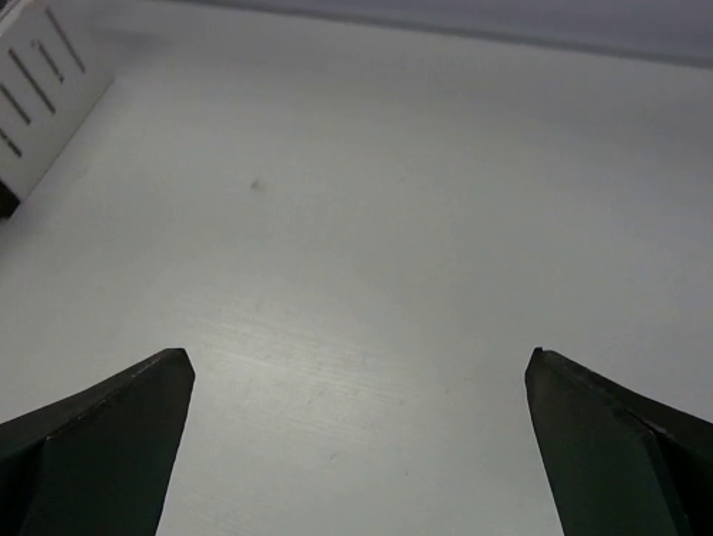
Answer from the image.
Operator: Work out whether the white caddy at 16,78 or the point at 288,396 is the more distant one.
Robot: white caddy at 16,78
Operator: Give me the depth of the point at 696,324. Measure in mm. Digits only.
Robot: 432
Operator: Checking: how far is the point at 239,164 from my camera right now? Measure in mm. Digits only.
Robot: 569
Operator: Does the camera see the point at 642,470 at a greater distance than the point at 328,68?
Robot: No.
Operator: Camera distance of the point at 480,111? Measure in mm. Digits only.
Robot: 573
Operator: From the camera's point of view, is the point at 23,515 more than 40 mm away?
Robot: Yes.
